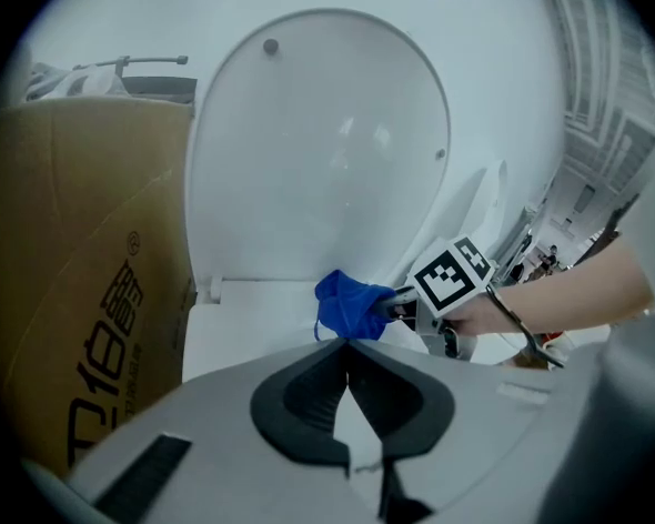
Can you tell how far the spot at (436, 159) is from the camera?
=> 0.219 m
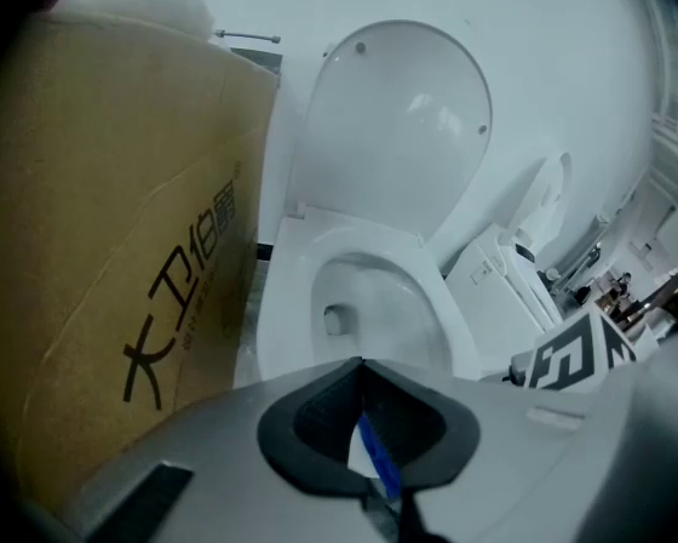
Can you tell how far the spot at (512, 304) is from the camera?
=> 0.531 m
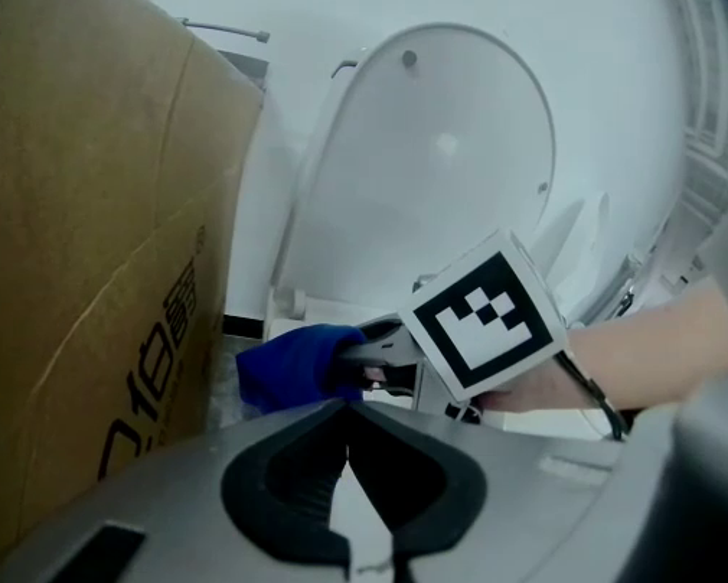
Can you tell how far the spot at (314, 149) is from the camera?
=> 0.181 m
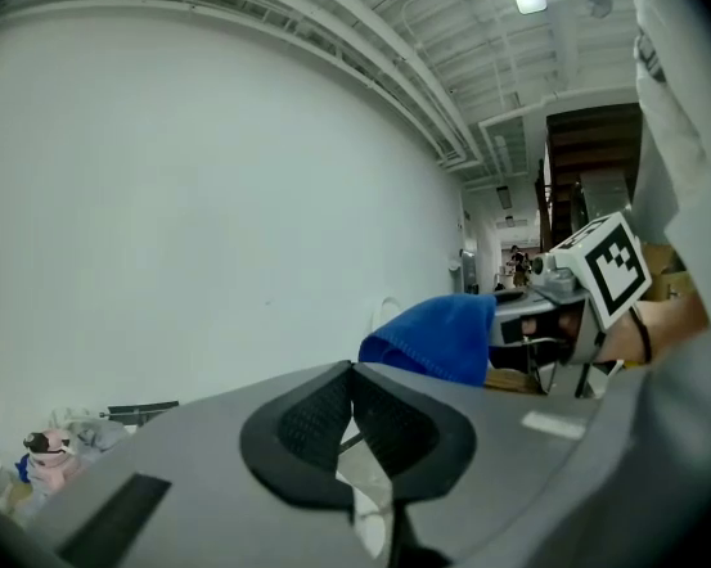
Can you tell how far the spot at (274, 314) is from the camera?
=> 0.804 m
